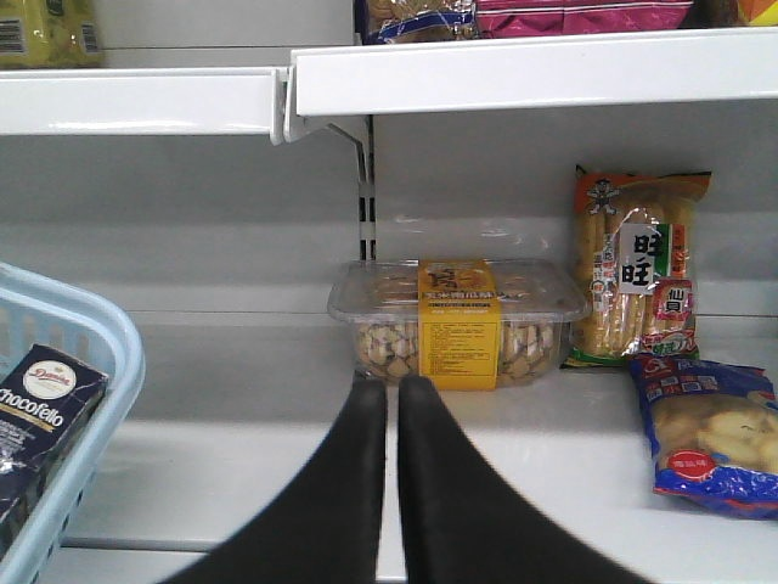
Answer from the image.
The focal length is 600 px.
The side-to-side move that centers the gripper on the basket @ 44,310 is 19.9 cm left.
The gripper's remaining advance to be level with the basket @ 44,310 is 22.2 cm.
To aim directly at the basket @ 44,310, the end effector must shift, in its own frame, down.
